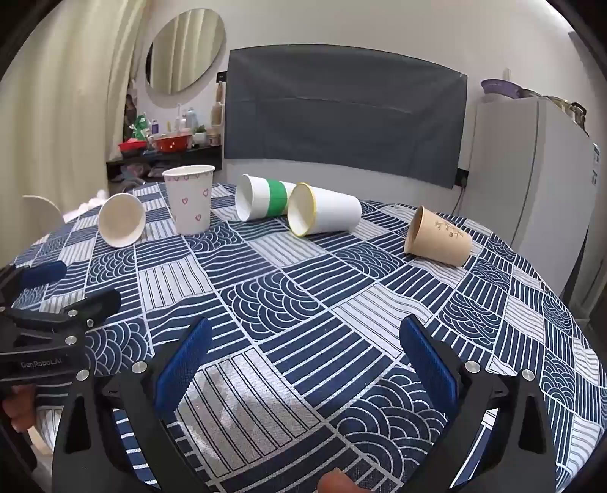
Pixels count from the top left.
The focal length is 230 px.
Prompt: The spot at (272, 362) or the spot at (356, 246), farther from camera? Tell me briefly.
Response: The spot at (356, 246).

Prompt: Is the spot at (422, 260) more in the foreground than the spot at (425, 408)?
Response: nope

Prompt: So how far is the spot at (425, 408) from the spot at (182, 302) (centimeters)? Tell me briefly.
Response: Estimated: 21.0 centimeters.

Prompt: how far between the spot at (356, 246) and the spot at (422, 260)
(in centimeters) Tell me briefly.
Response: Estimated: 9.5 centimeters.

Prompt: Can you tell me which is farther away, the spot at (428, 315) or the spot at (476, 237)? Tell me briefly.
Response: Farther: the spot at (476, 237)

